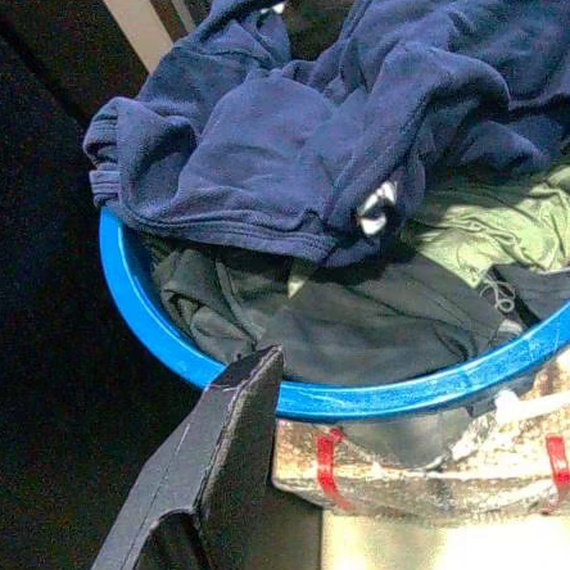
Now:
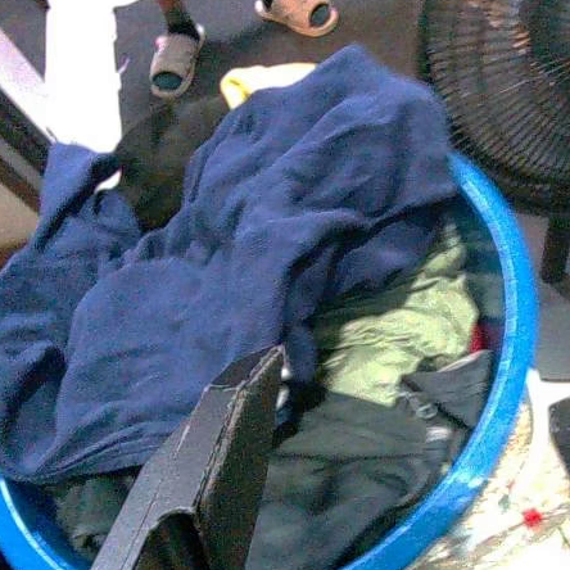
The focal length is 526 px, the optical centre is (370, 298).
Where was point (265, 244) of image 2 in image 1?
[412, 66]
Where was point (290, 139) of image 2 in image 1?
out of view
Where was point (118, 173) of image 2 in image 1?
out of view
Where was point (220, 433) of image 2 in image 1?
on the gripper
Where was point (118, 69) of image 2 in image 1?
out of view
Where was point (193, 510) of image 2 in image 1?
on the gripper
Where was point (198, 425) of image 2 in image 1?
on the gripper
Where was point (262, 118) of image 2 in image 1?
out of view
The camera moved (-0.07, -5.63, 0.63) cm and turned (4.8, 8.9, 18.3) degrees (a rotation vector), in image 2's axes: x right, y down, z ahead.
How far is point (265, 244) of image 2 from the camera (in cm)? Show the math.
In image 1: (412, 66)
Lens distortion: small
Corrected for the turn = (412, 66) rotated by (-4.8, -8.9, -18.3) degrees = (265, 126)
Parallax in y = 126 - 244 = -118 px
Pixels from centre = 126 - 298 = -172 px
Depth = (focal length × move down - pixels from centre × move ahead) / parallax = (526 × (-5.63) - (-172) × 0.63) / (-118) = (-2961.38 - (-108.36)) / (-118) = -2853.02 / (-118) = 24.2 cm
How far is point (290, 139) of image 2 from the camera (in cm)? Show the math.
In image 1: out of view, so can't triangulate
Depth by eye ≈ 30.8 cm
